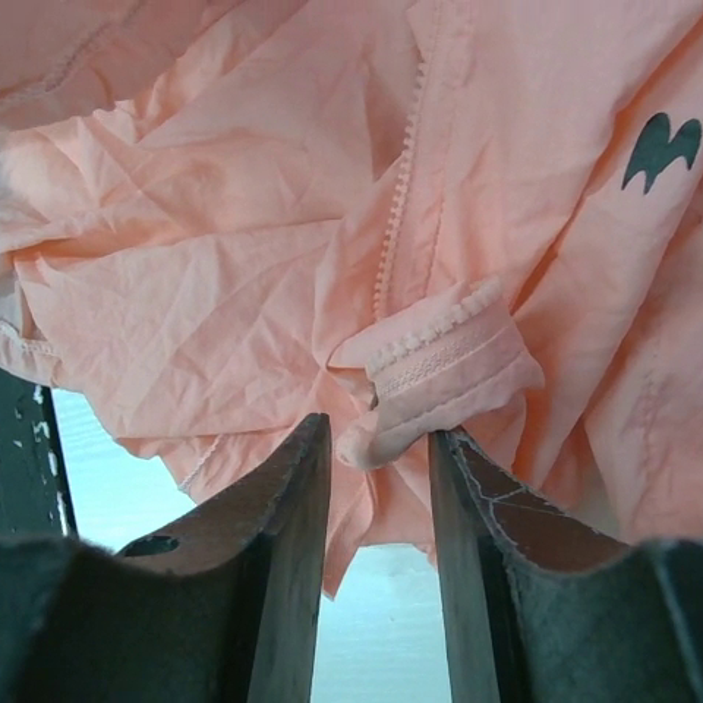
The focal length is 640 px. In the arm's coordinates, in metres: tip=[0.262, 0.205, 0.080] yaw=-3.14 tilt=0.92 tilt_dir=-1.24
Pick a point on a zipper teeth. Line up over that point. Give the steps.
Zipper teeth: pixel (425, 65)
Where the gripper would land: (378, 424)
Error right in the picture: about 0.002 m
Error up in the picture: about 0.094 m
Picture right, in the arm's axes = (cos(yaw), sin(yaw)) = (cos(-3.14), sin(-3.14)) = (-1.000, -0.002)
Picture up, in the arm's axes = (-sin(yaw), cos(yaw)) = (0.002, -1.000)
Move = error right * picture right + error up * picture up = 0.002 * (-1.000, -0.002) + 0.094 * (0.002, -1.000) = (-0.002, -0.094) m
Goal = tip + move = (0.262, 0.205) + (-0.002, -0.094) = (0.260, 0.111) m
Distance to move = sqrt((-0.002)^2 + (-0.094)^2) = 0.094 m
Lined up before the move (within 0.02 m)? 0.094 >= 0.02, so no
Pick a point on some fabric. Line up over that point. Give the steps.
Fabric: pixel (605, 230)
Where the gripper would land: (378, 424)
Error right in the picture: about 0.050 m
Error up in the picture: about 0.043 m
Picture right, in the arm's axes = (cos(yaw), sin(yaw)) = (cos(-3.14), sin(-3.14)) = (-1.000, -0.002)
Picture up, in the arm's axes = (-sin(yaw), cos(yaw)) = (0.002, -1.000)
Move = error right * picture right + error up * picture up = 0.050 * (-1.000, -0.002) + 0.043 * (0.002, -1.000) = (-0.050, -0.043) m
Goal = tip + move = (0.262, 0.205) + (-0.050, -0.043) = (0.212, 0.162) m
Distance to move = sqrt((-0.050)^2 + (-0.043)^2) = 0.066 m
Lined up before the move (within 0.02 m)? 0.066 >= 0.02, so no
